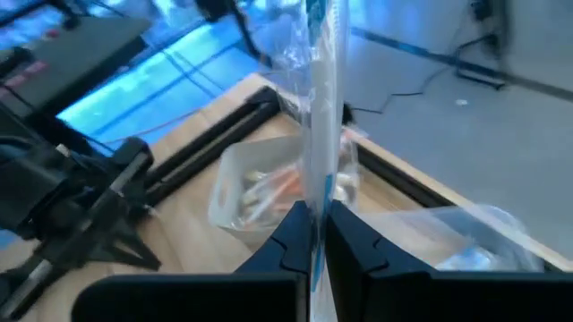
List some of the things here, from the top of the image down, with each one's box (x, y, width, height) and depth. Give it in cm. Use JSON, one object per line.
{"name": "white plastic bin", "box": [209, 136, 93, 113], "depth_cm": 45.2}
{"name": "clear plastic container", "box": [359, 205, 184, 66], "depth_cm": 34.1}

